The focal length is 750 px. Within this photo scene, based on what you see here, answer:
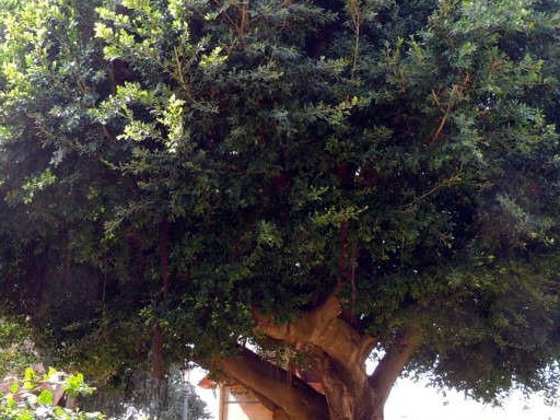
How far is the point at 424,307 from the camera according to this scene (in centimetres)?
1085

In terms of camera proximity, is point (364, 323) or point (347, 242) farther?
point (364, 323)

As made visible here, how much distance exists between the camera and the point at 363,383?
13.3 meters

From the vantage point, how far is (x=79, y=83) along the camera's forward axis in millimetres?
8623

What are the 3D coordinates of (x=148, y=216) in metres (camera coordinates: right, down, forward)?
(-1.64, 0.07, 9.35)

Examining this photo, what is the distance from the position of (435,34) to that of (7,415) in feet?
19.3

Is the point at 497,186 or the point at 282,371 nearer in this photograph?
the point at 497,186

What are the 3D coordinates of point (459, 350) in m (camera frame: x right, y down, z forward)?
(3.12, 2.42, 13.33)

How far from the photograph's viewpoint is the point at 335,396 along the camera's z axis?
13384mm

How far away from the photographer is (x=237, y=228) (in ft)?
32.6

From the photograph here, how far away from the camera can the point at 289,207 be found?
994cm

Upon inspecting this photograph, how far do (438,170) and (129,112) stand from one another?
3.78 meters

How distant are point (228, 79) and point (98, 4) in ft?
6.42

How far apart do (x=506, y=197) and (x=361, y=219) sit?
180 cm

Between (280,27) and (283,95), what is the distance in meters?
0.83

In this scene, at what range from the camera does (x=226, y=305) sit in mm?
9990

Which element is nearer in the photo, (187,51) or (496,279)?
(187,51)

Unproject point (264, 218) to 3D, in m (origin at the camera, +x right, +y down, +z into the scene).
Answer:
(-0.21, 0.10, 9.92)

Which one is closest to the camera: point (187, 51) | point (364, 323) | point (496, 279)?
point (187, 51)

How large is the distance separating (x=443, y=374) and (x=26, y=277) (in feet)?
26.7

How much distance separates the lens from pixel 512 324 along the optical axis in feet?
39.0

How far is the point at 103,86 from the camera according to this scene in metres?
9.26

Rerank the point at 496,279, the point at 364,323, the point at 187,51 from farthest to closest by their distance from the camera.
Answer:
the point at 364,323, the point at 496,279, the point at 187,51
